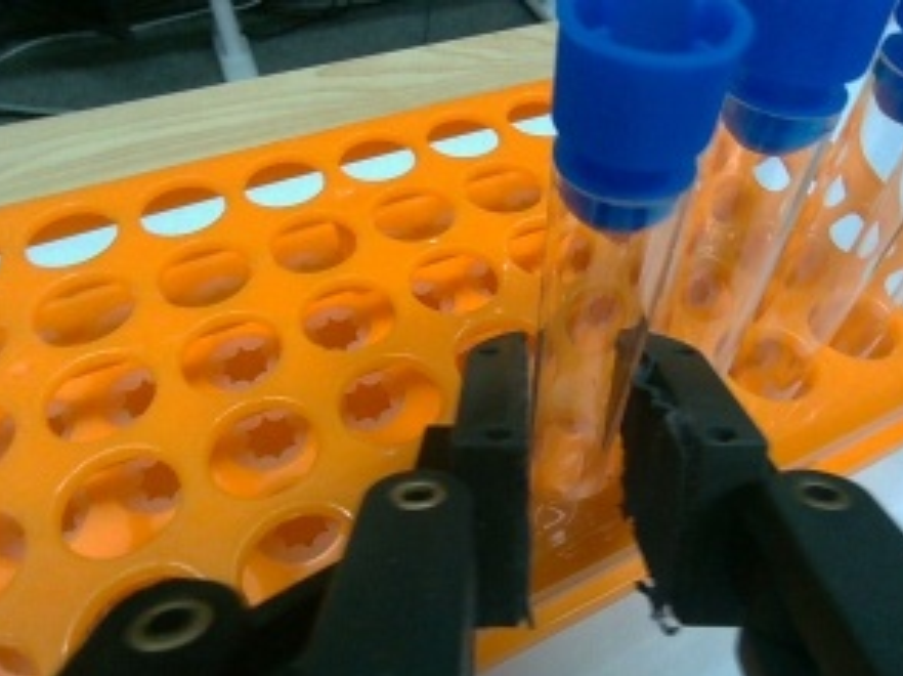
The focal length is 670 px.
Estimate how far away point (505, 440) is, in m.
0.075
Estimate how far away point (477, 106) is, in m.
0.175
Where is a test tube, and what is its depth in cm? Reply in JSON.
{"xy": [815, 38], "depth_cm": 6.0}
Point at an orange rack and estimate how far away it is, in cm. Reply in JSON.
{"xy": [170, 342], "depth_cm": 12.4}
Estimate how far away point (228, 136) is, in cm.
27.8
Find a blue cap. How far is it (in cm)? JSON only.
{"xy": [621, 182], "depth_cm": 5.5}
